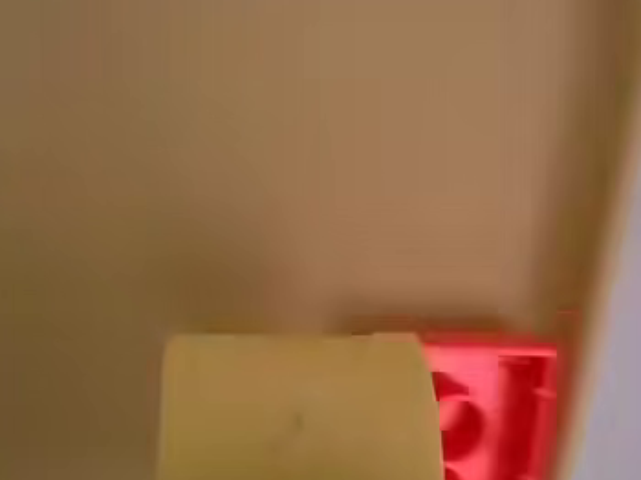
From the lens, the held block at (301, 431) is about 8 cm away.
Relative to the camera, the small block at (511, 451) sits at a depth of 13 cm.
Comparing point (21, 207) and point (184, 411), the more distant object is point (21, 207).
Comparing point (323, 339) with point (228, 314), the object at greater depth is point (228, 314).
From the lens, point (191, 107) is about 11 cm away.
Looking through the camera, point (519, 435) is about 13 cm away.
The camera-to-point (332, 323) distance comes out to 12 cm.
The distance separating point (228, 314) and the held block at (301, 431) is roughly 4 cm.
